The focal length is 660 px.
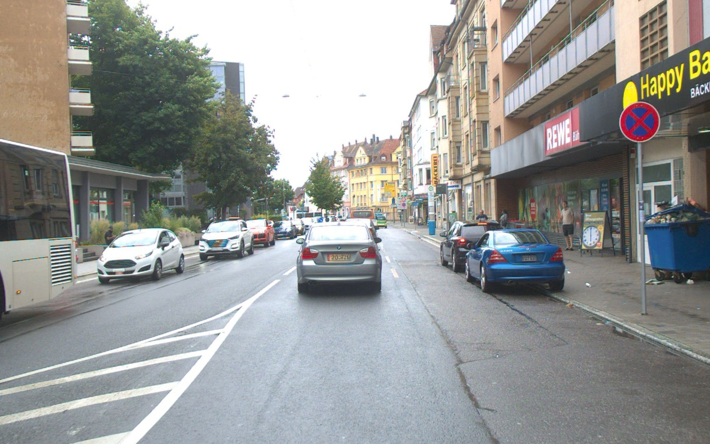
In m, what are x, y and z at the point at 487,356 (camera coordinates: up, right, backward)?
(-1.45, 1.51, -7.46)

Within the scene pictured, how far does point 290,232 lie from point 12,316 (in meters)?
43.0

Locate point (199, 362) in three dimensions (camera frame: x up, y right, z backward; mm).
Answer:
(-1461, -1694, -7257)

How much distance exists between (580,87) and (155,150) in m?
35.9

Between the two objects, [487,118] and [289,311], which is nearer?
[289,311]

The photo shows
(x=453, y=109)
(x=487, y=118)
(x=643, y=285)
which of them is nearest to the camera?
(x=643, y=285)

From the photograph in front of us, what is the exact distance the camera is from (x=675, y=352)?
25.6 ft

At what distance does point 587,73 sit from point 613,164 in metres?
3.38

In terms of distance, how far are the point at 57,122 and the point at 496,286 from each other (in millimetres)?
37401

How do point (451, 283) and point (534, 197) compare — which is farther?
point (534, 197)

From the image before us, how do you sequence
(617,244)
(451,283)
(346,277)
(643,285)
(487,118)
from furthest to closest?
1. (487,118)
2. (617,244)
3. (451,283)
4. (643,285)
5. (346,277)

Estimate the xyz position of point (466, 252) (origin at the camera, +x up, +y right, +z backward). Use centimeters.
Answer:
(-83, 318, -1878)

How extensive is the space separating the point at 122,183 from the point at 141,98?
11055mm

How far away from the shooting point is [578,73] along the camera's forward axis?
23.0m

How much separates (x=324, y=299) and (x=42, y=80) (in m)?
37.2

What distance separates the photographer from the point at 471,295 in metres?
13.1

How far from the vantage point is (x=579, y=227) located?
78.0 feet

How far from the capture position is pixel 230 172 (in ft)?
188

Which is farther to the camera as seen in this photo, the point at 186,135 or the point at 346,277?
the point at 186,135

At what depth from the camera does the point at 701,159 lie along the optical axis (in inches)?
550

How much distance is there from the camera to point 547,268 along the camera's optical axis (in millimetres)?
13318

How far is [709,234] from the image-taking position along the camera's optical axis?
13327mm

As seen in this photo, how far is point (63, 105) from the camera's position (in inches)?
1697
